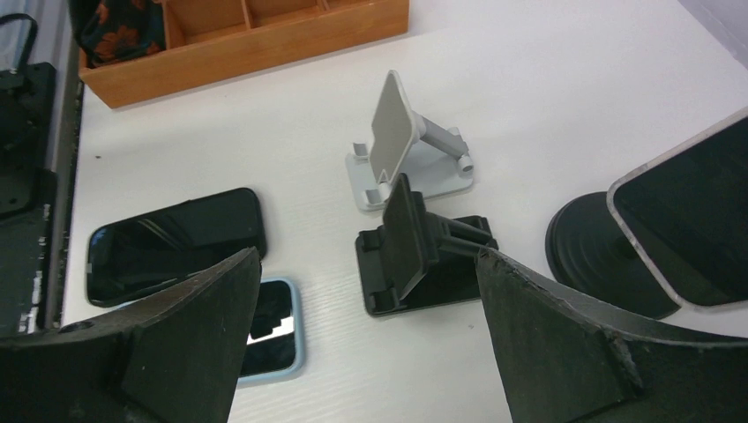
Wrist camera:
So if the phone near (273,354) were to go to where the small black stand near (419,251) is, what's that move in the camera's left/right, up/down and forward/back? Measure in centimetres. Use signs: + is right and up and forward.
10.1, 8.3, -6.2
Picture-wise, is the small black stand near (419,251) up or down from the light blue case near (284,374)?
up
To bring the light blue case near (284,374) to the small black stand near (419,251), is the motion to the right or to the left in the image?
right
